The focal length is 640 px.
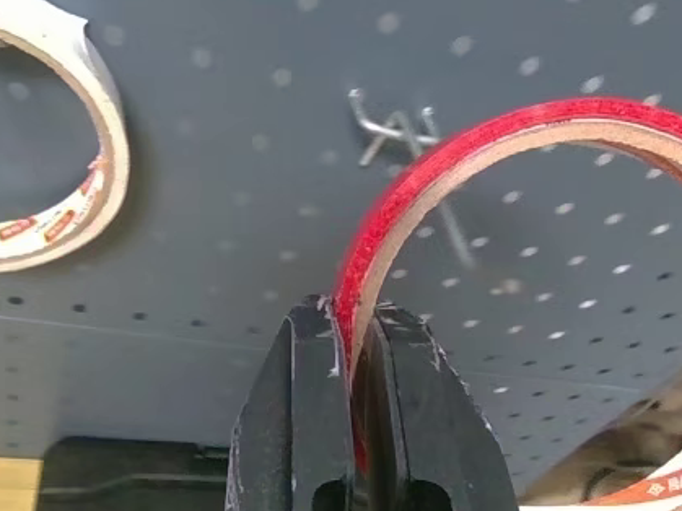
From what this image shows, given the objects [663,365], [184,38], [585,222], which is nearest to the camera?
[184,38]

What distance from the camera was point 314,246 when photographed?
0.825 ft

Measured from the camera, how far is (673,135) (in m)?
0.12

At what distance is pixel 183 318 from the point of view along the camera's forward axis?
0.27m

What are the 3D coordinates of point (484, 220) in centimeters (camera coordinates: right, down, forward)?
(5.5, -1.4, 25.6)

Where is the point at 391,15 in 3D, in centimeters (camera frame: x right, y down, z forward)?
(1.4, -7.0, 19.0)

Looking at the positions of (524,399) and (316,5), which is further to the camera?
(524,399)

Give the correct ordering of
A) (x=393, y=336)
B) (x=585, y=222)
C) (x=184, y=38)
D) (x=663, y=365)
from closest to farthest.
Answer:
(x=393, y=336), (x=184, y=38), (x=585, y=222), (x=663, y=365)

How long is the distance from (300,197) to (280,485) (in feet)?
0.53

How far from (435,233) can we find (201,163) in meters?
0.10

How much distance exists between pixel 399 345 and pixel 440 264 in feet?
0.55

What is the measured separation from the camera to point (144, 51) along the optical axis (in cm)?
18.5

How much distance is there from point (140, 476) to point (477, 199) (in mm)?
219

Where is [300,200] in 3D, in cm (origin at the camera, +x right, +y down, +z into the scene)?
(-1.5, -2.0, 23.4)

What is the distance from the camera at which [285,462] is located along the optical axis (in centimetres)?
8.3

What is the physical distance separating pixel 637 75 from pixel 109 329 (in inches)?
8.71

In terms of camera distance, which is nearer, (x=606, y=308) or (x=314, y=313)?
(x=314, y=313)

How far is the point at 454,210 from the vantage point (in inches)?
9.84

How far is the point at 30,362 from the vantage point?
275 millimetres

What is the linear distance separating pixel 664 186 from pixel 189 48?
18.8 cm

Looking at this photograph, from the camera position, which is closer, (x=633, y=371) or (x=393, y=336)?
(x=393, y=336)

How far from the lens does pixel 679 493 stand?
0.443ft

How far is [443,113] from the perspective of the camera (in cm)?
21.7
